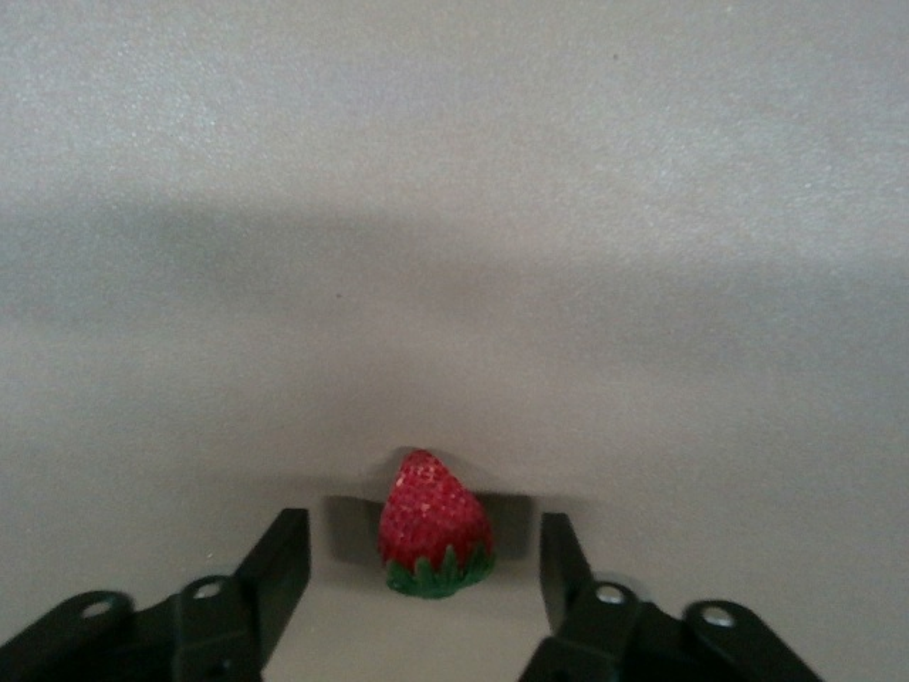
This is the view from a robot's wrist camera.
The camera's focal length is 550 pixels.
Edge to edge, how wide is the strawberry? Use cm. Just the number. 2.8
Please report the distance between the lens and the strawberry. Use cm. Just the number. 13.6
